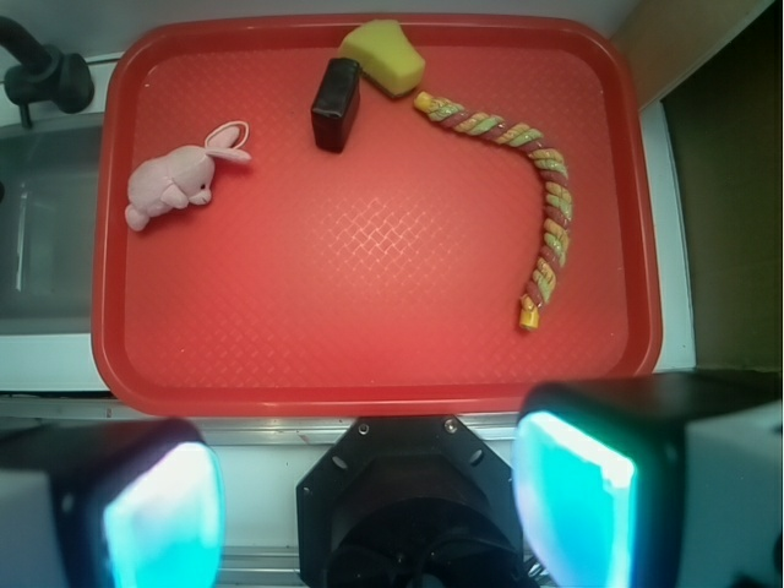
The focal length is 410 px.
The distance between the lens and the half-hidden yellow sponge is 277 mm.
The distance between the lens and the black box is 259 mm.
The real-world width of the half-hidden yellow sponge is close to 39 mm.
The maximum extent of the half-hidden yellow sponge is roughly 59 mm.
